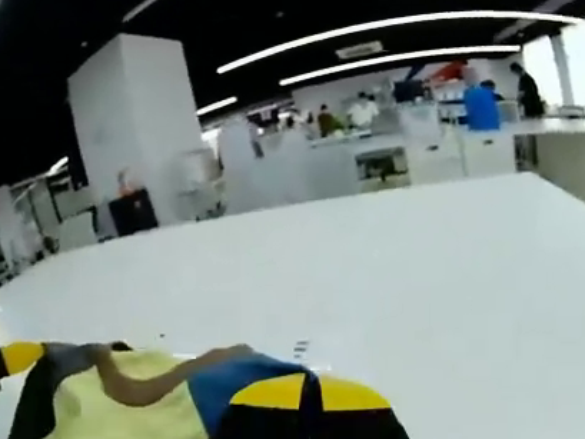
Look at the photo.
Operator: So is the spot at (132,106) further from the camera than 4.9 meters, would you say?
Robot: no
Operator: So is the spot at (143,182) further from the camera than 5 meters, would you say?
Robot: no
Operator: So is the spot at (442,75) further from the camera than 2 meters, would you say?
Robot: yes
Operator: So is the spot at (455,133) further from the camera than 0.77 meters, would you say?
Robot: yes
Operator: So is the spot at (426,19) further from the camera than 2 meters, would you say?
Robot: yes
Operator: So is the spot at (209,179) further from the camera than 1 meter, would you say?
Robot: yes
